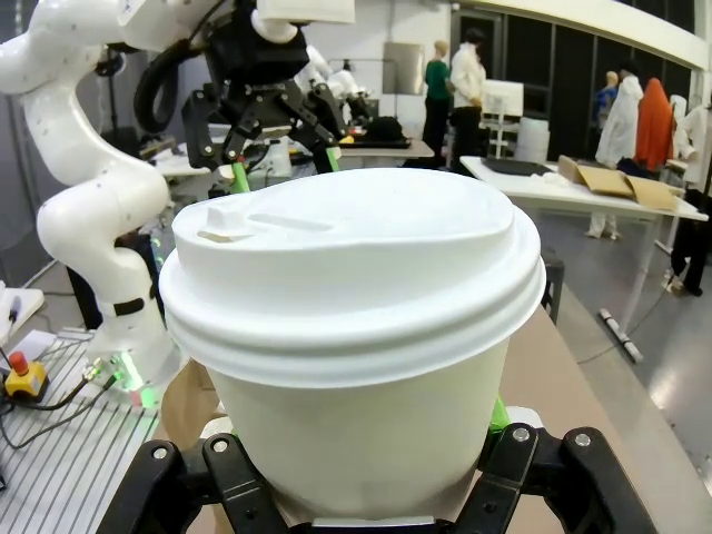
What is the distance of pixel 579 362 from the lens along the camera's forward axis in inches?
75.09

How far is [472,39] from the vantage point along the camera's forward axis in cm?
353.1

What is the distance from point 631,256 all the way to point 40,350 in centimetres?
404.3

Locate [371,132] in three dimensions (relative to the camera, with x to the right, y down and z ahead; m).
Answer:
(0.076, -0.725, 1.986)

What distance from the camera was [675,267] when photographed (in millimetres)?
2620

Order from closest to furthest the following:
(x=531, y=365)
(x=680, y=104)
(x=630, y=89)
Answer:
(x=531, y=365)
(x=630, y=89)
(x=680, y=104)

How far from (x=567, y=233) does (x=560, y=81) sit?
3.545 m

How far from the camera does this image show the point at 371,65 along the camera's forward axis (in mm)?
5599

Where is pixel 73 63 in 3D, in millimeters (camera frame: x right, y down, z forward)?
(-449, -336, 469)

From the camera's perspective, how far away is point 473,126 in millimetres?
3961

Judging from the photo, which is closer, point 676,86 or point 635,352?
point 635,352

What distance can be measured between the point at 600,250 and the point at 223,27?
12.179 feet

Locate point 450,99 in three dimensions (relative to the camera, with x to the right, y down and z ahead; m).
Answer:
(1.049, -1.966, 4.177)

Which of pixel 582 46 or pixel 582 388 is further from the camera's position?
pixel 582 46

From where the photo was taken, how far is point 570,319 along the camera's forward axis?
88.95 inches

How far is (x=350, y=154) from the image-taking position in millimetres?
1817

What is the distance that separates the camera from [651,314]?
2309 mm

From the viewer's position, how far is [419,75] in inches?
221.56

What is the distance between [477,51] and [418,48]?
217.2 centimetres

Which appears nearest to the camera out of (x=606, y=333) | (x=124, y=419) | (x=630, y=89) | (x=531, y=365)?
(x=531, y=365)

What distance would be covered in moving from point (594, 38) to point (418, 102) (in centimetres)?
331.2

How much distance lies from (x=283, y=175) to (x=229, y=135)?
71.96 inches

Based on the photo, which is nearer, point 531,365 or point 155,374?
point 531,365
